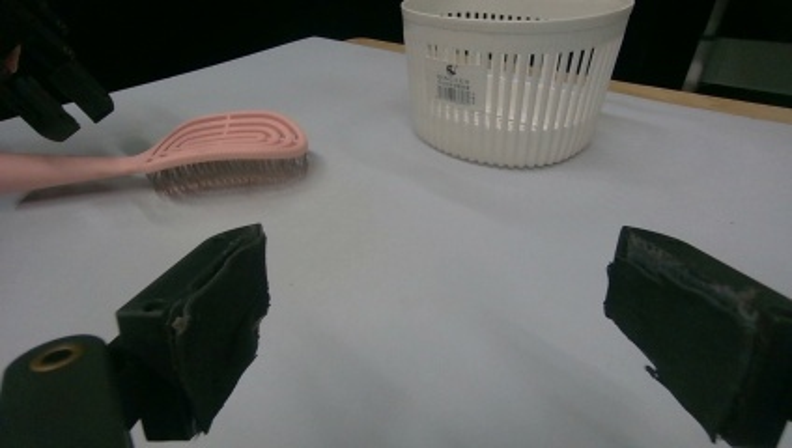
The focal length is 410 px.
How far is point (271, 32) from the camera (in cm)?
113.7
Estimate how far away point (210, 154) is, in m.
0.276
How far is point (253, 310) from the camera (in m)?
0.079
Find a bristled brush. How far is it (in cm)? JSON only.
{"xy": [240, 148], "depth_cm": 27.2}
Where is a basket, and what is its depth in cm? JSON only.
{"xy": [512, 58], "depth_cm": 24.6}
